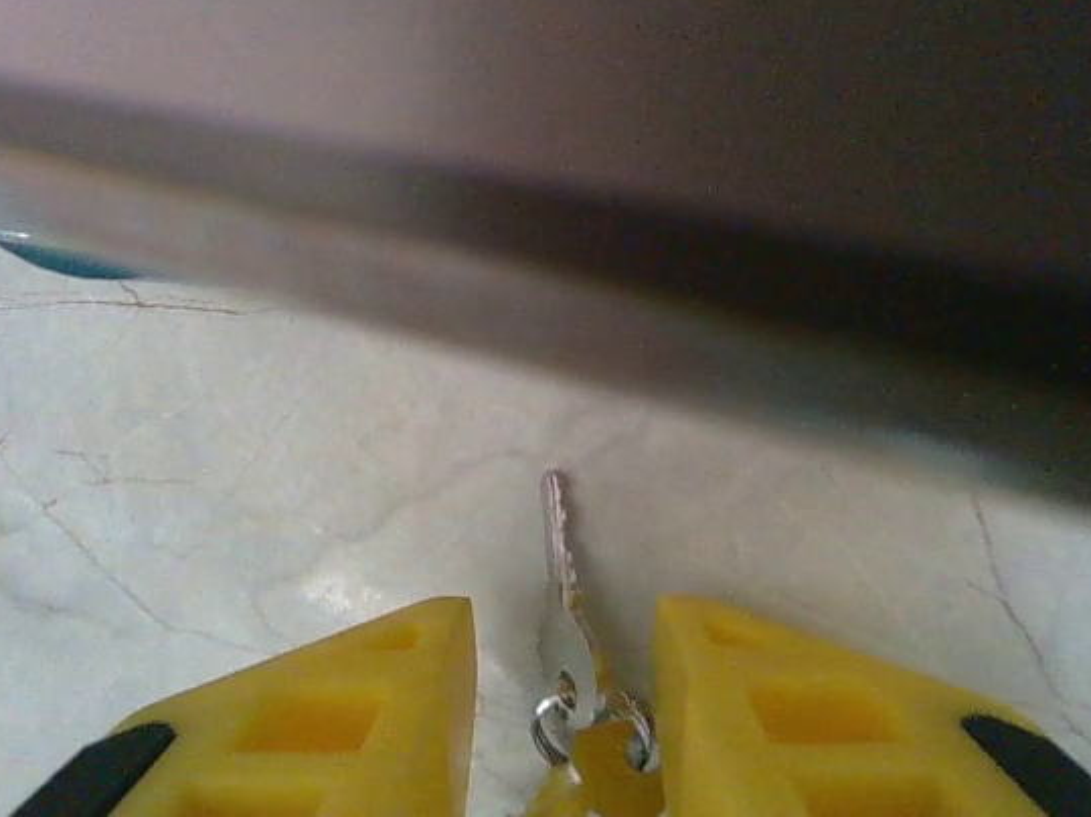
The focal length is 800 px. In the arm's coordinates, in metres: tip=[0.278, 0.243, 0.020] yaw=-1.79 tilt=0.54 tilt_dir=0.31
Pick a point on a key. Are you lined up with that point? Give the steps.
Key: at (557, 563)
Where the gripper would land: (583, 606)
Error right in the picture ≈ -0.003 m
Error up in the picture ≈ 0.006 m
Picture right, in the arm's axes = (cos(yaw), sin(yaw)) = (cos(-1.79), sin(-1.79)) = (-0.217, -0.976)
Picture up, in the arm's axes = (-sin(yaw), cos(yaw)) = (0.976, -0.217)
Move = error right × picture right + error up × picture up = -0.003 × (-0.217, -0.976) + 0.006 × (0.976, -0.217) = (0.007, 0.002) m
New position = tip + move = (0.278, 0.243) + (0.007, 0.002) = (0.285, 0.245) m
Length of the move = √(0.007² + 0.002²) = 0.007 m
Lined up (within 0.02 m)? 0.007 < 0.02, so yes
